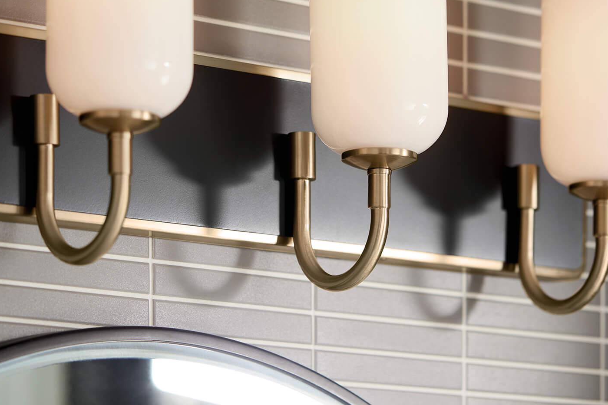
measured depth of the vanity light fixture at x=113, y=8: 3.8 ft
lens-to-rectangular subway tile at x=58, y=270 distance: 4.2 ft
pixel x=73, y=162/pixel x=489, y=96 closer to camera: Pixel x=73, y=162
the brass trim strip on backplate at x=198, y=55–the rectangular subway tile at x=58, y=270 distance: 0.6 ft
pixel x=145, y=82 camera range: 3.8 ft
direct distance the brass shade holder at x=117, y=172–the vanity light fixture at x=113, y=8: 0.4 ft
range to the brass shade holder at x=117, y=172: 3.9 ft
viewer distance to the brass trim strip on backplate at x=198, y=55: 4.4 ft
